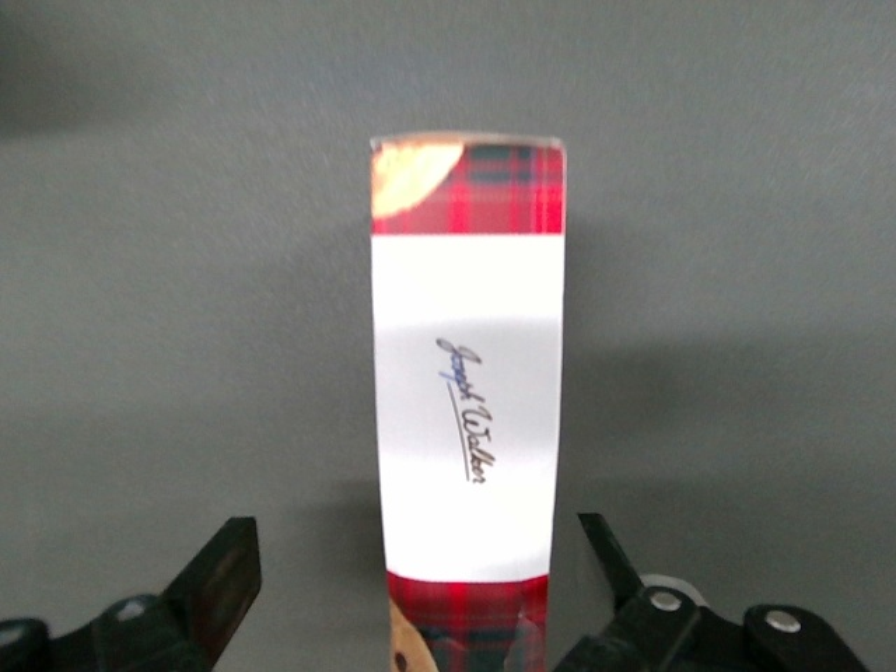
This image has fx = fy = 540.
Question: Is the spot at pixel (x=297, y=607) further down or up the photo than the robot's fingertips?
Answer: Down

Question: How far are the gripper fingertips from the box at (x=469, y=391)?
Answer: Approximately 62mm

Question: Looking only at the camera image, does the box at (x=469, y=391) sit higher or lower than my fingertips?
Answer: Higher

